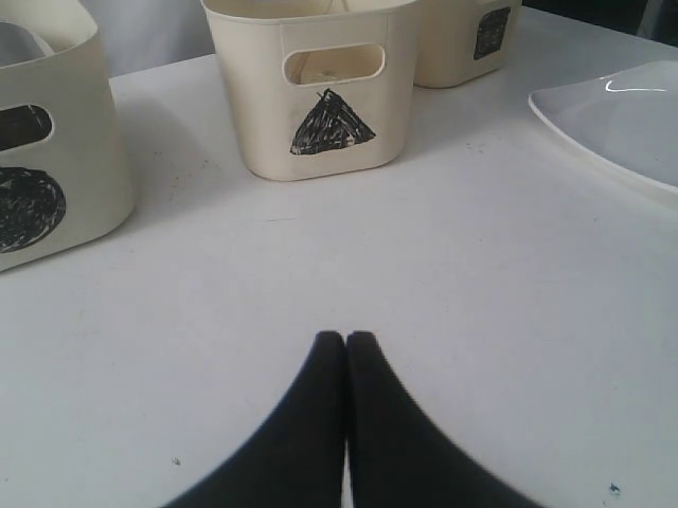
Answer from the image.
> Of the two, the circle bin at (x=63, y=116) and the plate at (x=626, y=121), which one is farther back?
the plate
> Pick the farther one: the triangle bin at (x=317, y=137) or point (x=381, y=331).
the triangle bin at (x=317, y=137)
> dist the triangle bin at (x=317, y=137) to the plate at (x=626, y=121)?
32.7 cm
